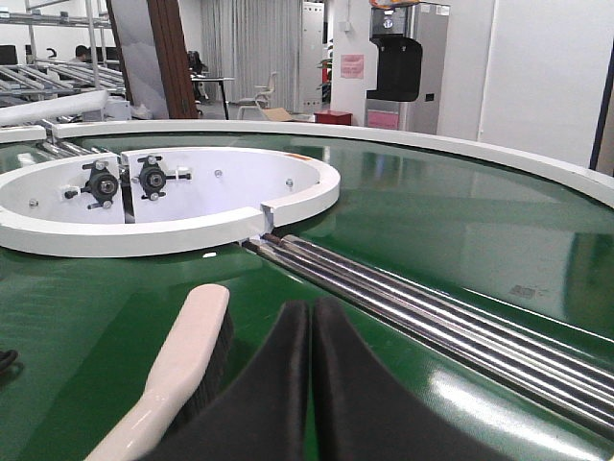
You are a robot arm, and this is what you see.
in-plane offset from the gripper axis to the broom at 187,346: 8 centimeters to the left, then 13 centimeters down
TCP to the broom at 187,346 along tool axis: 17 centimeters
